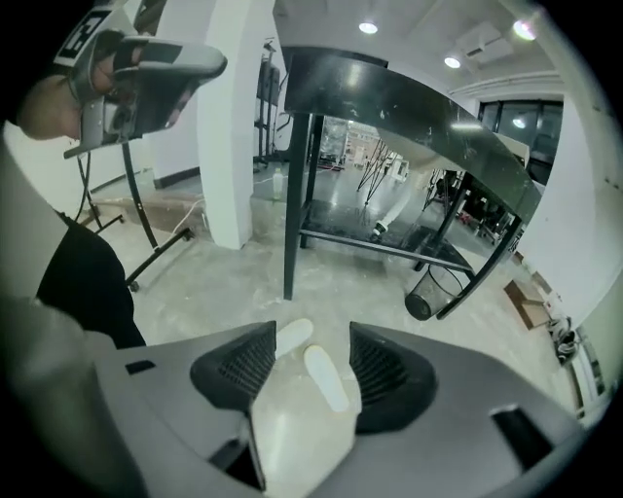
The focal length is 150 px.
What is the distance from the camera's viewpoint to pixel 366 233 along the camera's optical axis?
2.087 ft

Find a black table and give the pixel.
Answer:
[388,87]

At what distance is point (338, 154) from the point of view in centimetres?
283.6

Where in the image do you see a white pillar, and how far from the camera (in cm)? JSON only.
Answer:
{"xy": [234, 125], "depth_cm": 51.0}

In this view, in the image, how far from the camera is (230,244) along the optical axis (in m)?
0.91

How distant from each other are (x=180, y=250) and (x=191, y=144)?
1.21 metres

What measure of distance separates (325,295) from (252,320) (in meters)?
0.39

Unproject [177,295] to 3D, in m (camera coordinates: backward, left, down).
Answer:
(-0.578, 0.687, 0.224)

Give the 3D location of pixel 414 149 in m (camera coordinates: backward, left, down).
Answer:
(-0.410, -0.381, -0.381)

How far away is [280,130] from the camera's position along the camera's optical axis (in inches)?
98.25

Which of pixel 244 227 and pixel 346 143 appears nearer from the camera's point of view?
pixel 244 227

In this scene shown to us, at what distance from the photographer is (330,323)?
0.64 m

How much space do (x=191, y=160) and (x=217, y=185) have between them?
3.588 feet

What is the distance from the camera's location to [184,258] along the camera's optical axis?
30.36 inches

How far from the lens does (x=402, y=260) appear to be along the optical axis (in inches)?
42.99

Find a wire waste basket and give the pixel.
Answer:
[425,293]

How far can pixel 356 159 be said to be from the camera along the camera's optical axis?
130.51 inches

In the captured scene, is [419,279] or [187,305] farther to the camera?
[419,279]

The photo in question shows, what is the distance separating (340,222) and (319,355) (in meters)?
0.59
